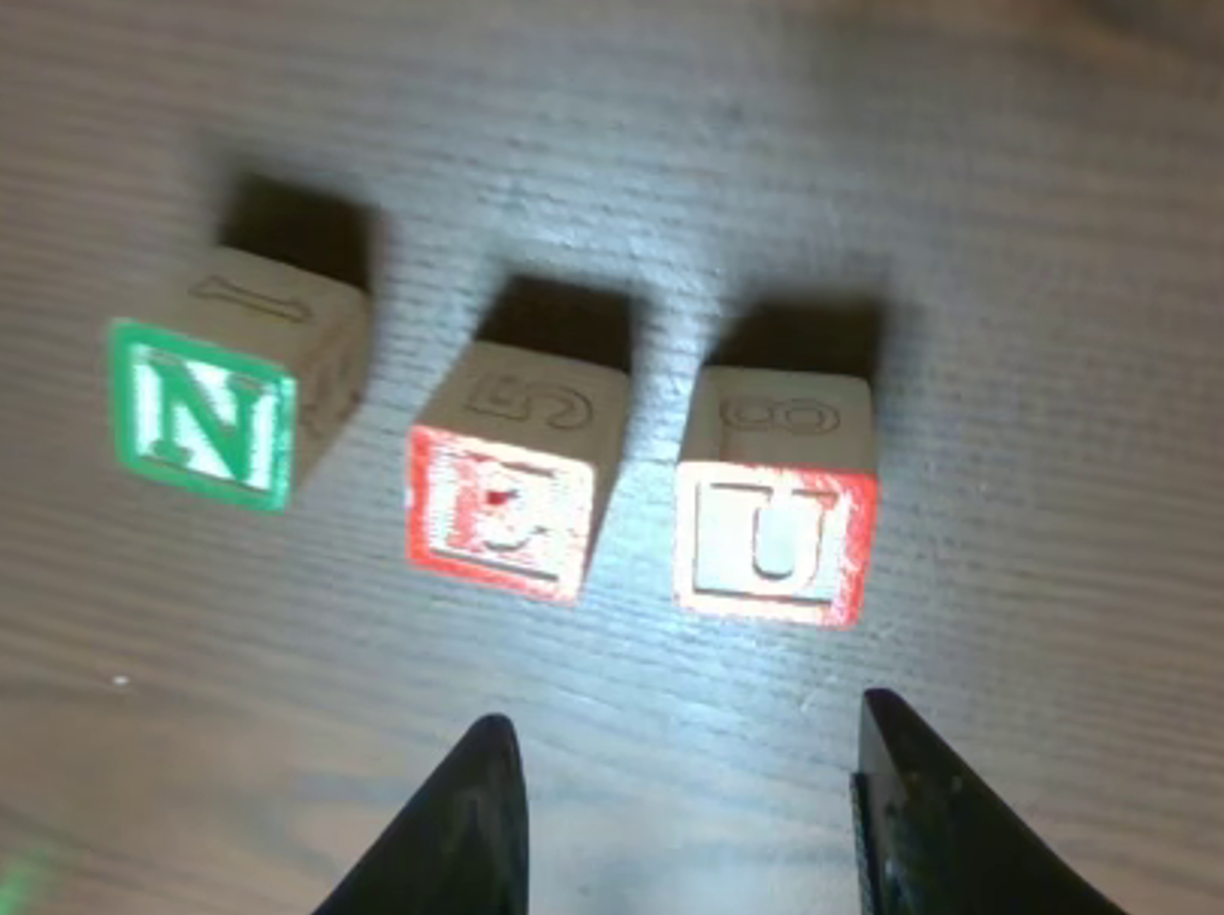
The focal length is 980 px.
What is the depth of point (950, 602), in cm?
19.0
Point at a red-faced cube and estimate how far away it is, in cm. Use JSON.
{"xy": [781, 442], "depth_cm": 15.0}
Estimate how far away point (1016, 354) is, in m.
0.163
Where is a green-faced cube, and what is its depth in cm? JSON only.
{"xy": [237, 366], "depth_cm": 15.0}
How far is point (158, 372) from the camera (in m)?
0.152
